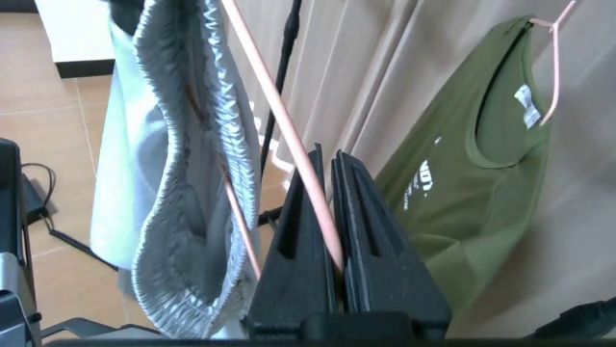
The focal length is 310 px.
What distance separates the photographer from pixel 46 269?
997mm

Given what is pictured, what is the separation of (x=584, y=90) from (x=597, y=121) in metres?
0.049

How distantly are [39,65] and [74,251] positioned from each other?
1.190 meters

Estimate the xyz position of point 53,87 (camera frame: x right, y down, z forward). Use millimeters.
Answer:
(-1265, -438, 1554)

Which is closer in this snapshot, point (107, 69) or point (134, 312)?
point (134, 312)

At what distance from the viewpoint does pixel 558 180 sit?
0.507m

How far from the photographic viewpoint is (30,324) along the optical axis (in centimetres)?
34.8

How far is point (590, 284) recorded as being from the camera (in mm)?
518

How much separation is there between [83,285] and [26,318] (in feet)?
2.567

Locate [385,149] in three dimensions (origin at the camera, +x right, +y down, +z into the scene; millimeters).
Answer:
(211, -66, 841)

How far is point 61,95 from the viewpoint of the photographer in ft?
5.012

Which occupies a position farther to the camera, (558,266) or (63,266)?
(63,266)

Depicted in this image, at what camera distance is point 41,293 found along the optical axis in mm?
954

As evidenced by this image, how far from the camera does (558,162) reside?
0.497 metres

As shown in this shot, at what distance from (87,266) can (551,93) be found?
1295 mm

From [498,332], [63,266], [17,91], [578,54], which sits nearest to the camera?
[578,54]

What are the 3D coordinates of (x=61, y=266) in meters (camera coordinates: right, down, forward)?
(-0.797, 0.297, 1.010)

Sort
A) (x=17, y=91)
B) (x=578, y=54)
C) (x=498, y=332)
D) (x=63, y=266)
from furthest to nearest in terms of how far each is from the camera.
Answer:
1. (x=17, y=91)
2. (x=63, y=266)
3. (x=498, y=332)
4. (x=578, y=54)

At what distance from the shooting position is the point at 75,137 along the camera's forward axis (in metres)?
1.382

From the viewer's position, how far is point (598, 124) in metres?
0.441

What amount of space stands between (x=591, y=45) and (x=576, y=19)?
1.59 inches

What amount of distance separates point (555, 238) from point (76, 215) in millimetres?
1406

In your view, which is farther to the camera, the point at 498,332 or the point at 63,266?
the point at 63,266
